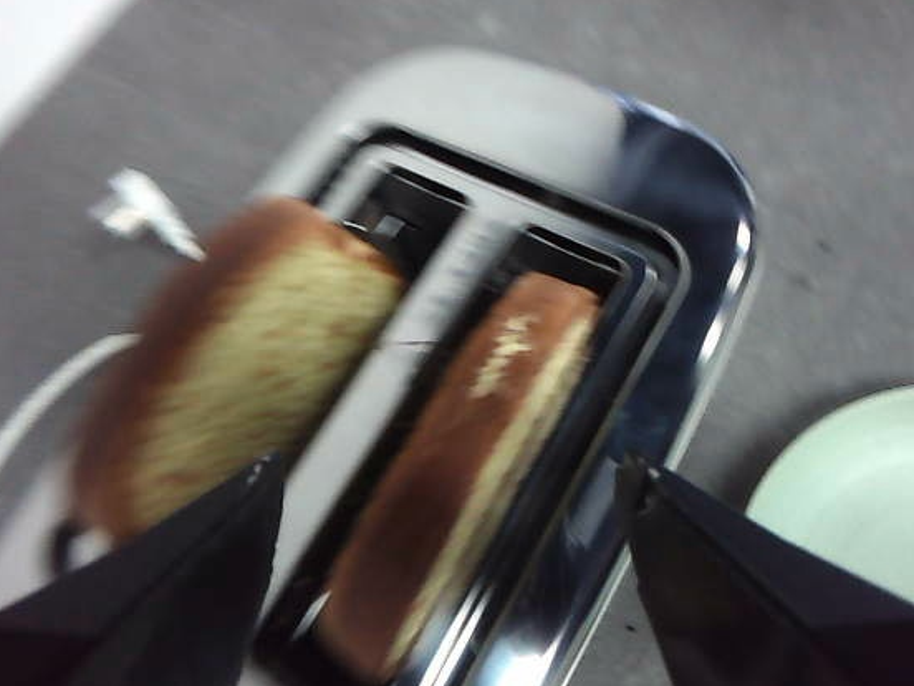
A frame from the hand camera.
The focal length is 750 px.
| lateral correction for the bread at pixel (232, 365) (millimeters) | left: 60 |
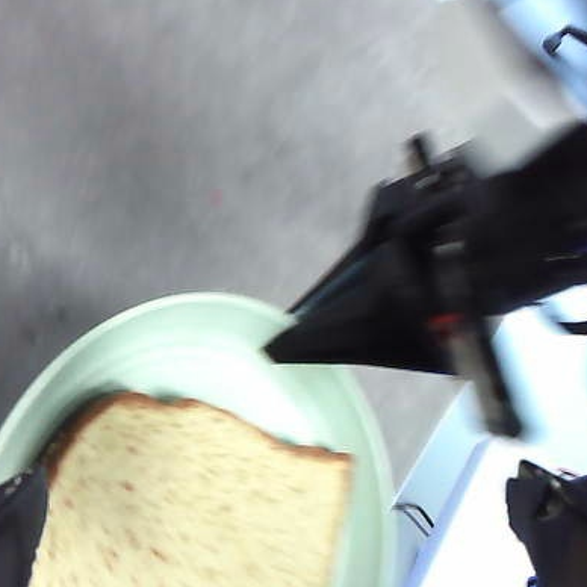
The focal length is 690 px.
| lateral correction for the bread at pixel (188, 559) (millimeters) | left: 35 |
